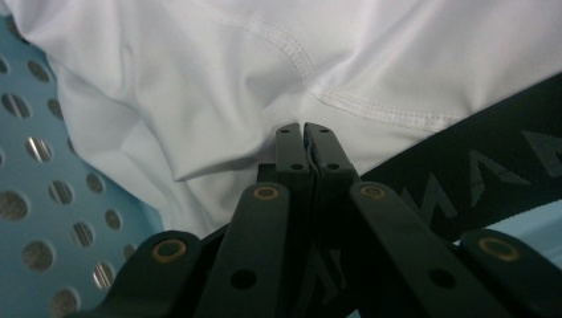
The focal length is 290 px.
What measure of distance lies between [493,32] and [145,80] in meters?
0.16

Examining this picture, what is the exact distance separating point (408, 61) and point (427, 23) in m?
0.02

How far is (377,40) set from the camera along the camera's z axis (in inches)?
4.94

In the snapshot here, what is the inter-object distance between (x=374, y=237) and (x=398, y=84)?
0.09 meters

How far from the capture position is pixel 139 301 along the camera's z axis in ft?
0.15

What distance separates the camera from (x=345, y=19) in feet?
0.41

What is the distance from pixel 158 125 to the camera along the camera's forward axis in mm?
155

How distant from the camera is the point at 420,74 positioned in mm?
128

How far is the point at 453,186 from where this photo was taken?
12.3 cm

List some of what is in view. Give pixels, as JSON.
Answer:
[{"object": "light blue basket", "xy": [40, 204]}, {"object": "dark printed band", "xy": [477, 179]}, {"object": "white fabric", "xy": [279, 65]}]

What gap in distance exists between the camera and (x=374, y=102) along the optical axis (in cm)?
13.3

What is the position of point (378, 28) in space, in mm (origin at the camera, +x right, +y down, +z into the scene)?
(42, -57, 125)

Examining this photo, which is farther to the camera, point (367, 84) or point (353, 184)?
point (367, 84)

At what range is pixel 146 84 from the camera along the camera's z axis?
0.16m

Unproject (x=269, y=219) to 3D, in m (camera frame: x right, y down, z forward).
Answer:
(-0.003, 0.014, 0.066)

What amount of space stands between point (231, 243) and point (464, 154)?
10.9cm

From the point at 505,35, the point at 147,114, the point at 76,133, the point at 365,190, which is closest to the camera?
the point at 365,190

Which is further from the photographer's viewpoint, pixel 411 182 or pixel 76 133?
pixel 76 133
